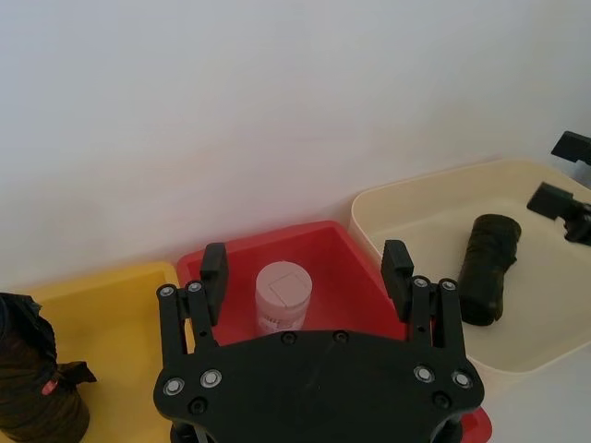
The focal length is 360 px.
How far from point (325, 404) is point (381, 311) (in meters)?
0.302

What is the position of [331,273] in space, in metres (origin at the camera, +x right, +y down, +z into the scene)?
(0.045, 0.063, 0.454)

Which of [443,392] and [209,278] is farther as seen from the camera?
[209,278]

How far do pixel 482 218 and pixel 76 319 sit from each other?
530mm

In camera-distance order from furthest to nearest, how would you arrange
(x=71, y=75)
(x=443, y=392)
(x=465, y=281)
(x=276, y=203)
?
(x=465, y=281) → (x=276, y=203) → (x=71, y=75) → (x=443, y=392)

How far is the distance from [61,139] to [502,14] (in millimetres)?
455

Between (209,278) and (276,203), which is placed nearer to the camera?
(209,278)

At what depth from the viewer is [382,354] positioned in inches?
4.06

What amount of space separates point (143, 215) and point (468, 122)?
428 millimetres

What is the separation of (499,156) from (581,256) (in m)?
0.202

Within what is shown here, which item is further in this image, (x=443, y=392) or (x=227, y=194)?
(x=227, y=194)

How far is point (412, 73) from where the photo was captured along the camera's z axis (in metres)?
0.381

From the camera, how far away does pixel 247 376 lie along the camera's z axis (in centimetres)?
9.8

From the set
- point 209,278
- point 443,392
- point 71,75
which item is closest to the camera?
point 443,392

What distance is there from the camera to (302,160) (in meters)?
0.373

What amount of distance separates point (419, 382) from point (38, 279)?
323 millimetres

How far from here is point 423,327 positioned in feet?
0.429

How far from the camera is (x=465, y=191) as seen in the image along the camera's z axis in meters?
0.559

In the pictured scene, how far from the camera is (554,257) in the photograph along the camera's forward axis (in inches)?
21.94

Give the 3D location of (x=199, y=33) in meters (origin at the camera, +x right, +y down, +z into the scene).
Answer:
(-0.066, -0.131, 0.250)

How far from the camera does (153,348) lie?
350 mm

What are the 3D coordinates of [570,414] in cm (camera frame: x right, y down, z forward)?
(29.8, 20.7, 38.9)

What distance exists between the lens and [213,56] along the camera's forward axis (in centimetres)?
26.5
